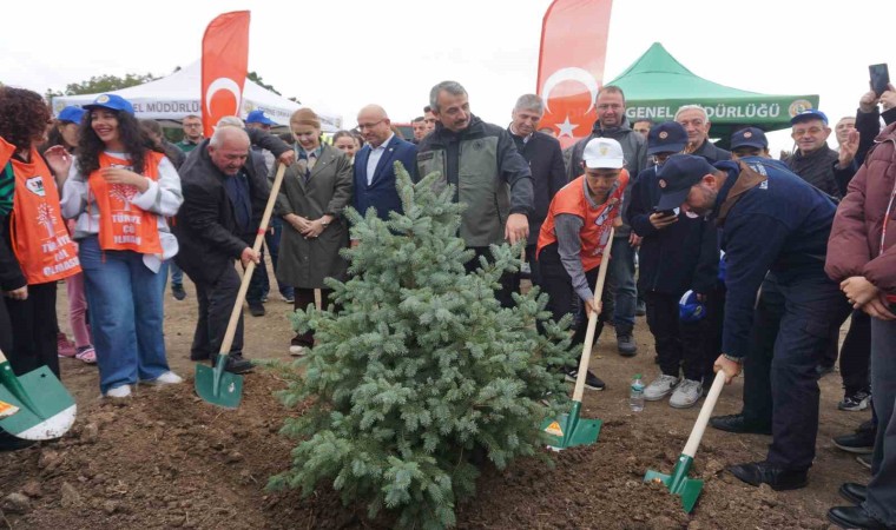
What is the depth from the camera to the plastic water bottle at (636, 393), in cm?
437.5
